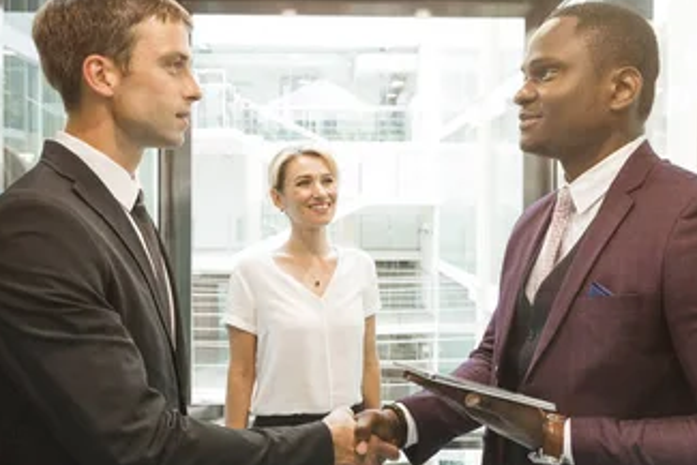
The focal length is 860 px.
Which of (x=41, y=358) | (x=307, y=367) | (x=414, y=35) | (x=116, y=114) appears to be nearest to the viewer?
(x=41, y=358)

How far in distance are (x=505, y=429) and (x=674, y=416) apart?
0.90ft

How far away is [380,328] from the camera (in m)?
3.30

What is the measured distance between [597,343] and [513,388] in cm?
23

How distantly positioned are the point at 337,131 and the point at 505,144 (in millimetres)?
635

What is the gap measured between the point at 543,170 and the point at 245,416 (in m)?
1.40

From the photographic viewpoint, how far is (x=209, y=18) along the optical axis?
3.16 metres

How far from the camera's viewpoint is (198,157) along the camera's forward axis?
127 inches

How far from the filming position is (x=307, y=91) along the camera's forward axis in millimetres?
3226

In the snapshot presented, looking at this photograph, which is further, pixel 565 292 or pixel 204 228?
pixel 204 228

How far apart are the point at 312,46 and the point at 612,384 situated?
7.02 feet

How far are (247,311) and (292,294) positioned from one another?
0.14m

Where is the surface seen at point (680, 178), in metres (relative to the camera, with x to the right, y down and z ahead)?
(0.56, -0.09, 1.43)

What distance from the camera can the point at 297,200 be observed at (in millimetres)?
2607

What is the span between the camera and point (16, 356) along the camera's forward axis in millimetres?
1238

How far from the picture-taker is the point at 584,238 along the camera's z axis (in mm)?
1440

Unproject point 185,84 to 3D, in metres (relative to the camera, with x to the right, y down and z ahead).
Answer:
(-0.29, -0.27, 1.56)

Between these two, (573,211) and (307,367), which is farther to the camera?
(307,367)

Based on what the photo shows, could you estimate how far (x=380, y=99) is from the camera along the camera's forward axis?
3.24m

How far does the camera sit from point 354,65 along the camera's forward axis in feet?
10.6

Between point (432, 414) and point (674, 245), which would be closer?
point (674, 245)

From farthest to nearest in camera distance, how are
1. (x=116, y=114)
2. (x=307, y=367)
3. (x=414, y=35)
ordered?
(x=414, y=35)
(x=307, y=367)
(x=116, y=114)

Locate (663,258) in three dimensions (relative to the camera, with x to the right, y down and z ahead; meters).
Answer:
(0.50, 0.04, 1.34)
